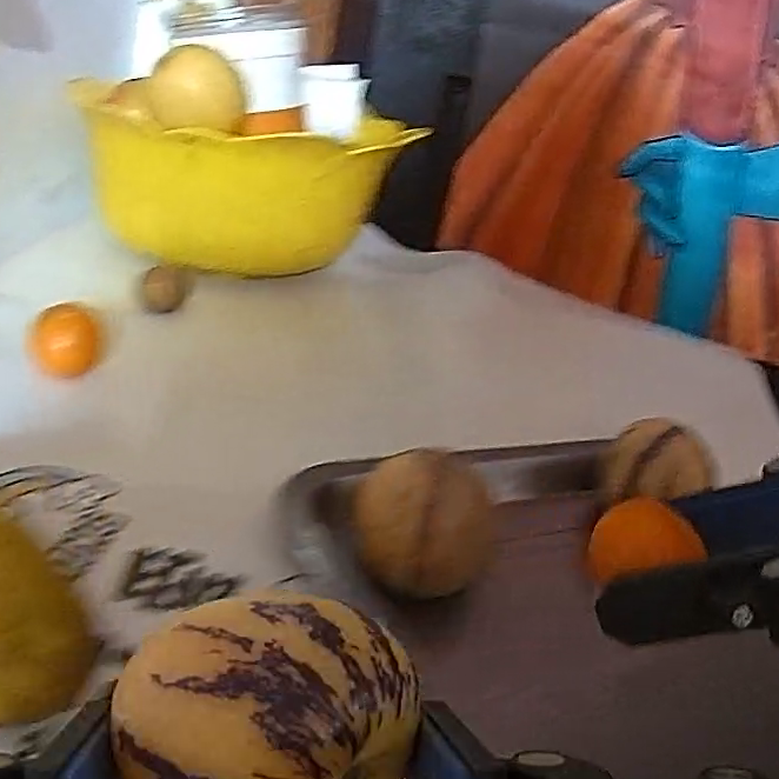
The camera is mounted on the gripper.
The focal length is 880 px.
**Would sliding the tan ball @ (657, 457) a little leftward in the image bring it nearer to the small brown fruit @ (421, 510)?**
yes

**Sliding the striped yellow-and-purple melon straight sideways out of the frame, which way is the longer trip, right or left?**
right

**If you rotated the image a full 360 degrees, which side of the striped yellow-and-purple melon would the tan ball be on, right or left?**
right

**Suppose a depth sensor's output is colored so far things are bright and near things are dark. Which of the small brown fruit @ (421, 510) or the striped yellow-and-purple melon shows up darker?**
the striped yellow-and-purple melon

